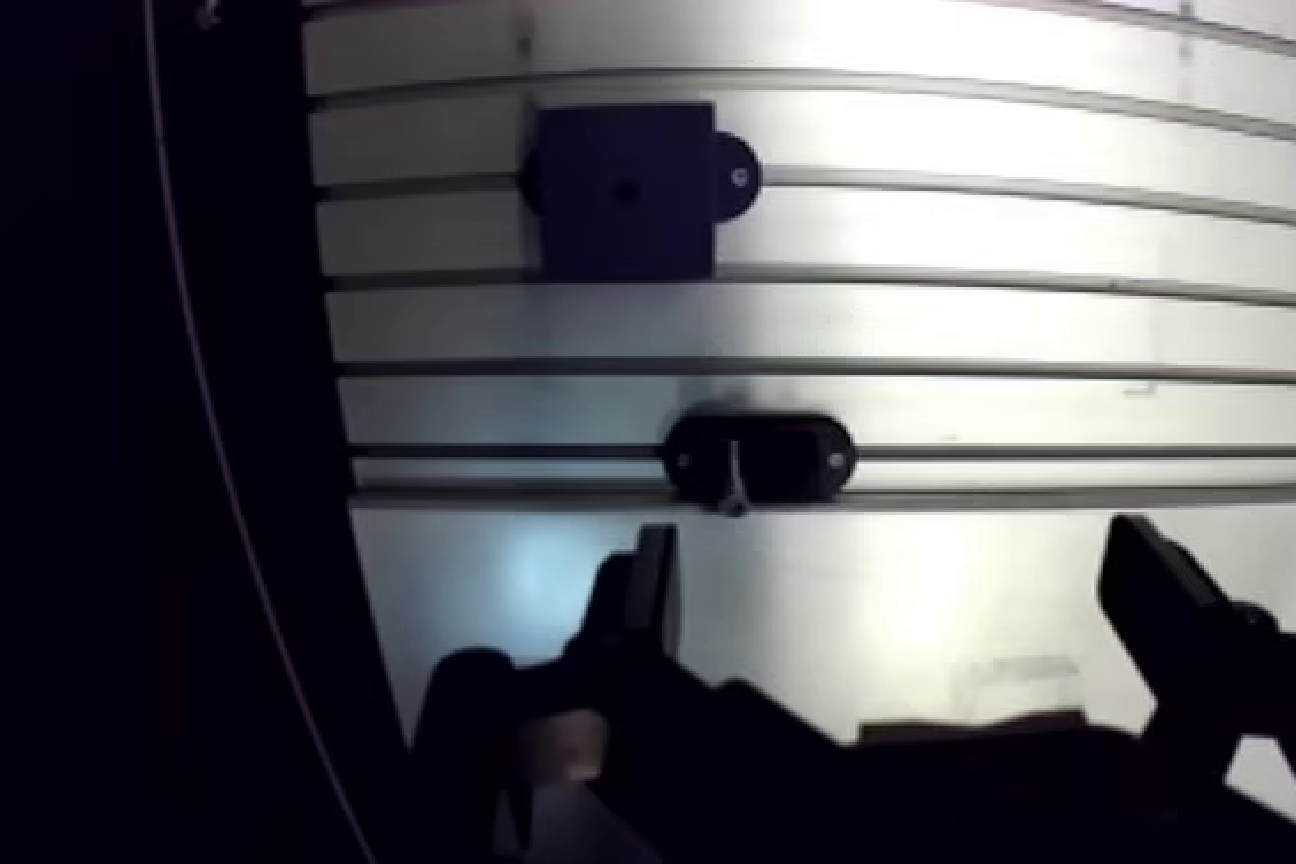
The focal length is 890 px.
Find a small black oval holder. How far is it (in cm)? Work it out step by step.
Position in the image: (759, 453)
Opposite edges: (662, 460), (855, 460)
Apparent size = 855 − 662 = 193 px
True size ≈ 10.4 cm
Distance from the camera = focal length × true size ÷ apparent size = 890 × 10.4 ÷ 193 = 48.0 cm
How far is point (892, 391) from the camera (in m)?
0.472
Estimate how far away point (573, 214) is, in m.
0.364
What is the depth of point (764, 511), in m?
0.491
